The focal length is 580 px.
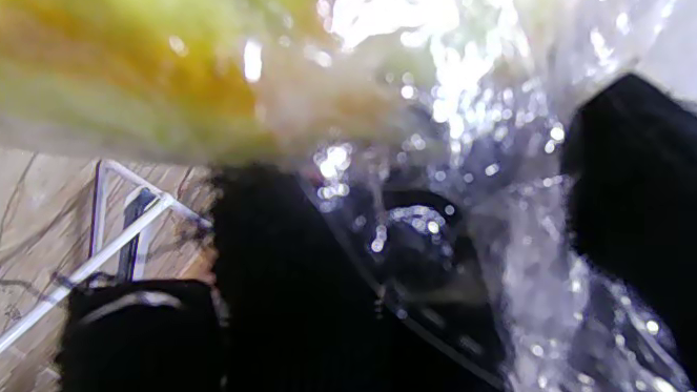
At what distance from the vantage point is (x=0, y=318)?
0.250m

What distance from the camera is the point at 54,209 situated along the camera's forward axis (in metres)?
0.238

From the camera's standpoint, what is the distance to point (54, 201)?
233mm

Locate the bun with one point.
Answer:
[54,11]

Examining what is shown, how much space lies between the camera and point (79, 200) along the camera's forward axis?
0.251m

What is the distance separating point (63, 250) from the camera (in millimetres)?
264

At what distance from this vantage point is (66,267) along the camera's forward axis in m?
0.277
